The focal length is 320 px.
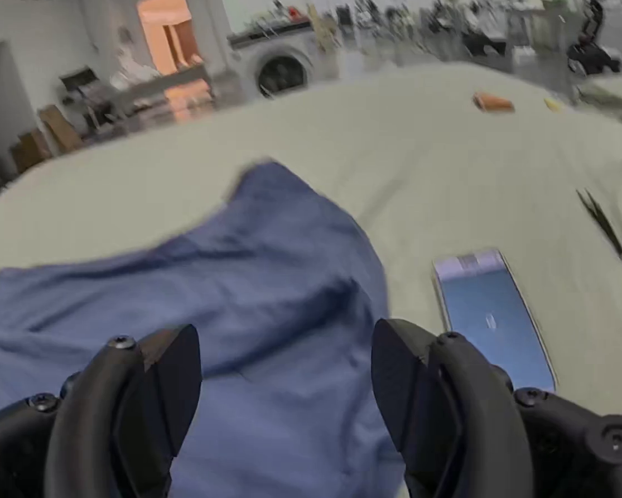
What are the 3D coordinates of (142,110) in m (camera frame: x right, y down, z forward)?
(-3.498, -2.750, 5.474)

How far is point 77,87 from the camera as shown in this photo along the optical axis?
14.192 feet

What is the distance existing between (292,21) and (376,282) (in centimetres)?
207.9

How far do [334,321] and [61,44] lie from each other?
7.326 metres

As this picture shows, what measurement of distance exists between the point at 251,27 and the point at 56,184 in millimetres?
1676

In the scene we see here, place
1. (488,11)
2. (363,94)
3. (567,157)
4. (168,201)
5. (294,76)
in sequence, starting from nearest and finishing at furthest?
(567,157) < (168,201) < (363,94) < (294,76) < (488,11)

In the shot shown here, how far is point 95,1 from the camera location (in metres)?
4.092

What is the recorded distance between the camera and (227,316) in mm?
297

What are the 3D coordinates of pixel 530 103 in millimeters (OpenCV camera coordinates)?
(528, -310, 578)

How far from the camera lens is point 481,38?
3.454m

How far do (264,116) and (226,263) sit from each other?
2.077 ft

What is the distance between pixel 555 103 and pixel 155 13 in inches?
304.22

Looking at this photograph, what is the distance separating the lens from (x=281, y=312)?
277 mm

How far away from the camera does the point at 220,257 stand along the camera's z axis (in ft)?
1.208

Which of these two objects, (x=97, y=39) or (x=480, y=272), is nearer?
(x=480, y=272)

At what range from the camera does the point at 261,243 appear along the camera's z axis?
0.371m

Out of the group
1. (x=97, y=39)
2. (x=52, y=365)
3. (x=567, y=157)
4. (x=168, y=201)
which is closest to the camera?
(x=52, y=365)

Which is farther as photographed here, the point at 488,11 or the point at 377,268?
the point at 488,11

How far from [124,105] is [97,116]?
427.3cm

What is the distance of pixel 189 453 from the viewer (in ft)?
0.668

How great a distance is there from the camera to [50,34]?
144.28 inches

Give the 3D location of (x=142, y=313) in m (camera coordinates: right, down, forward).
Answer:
(-0.186, 0.079, 0.322)

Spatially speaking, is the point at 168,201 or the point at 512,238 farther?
the point at 168,201
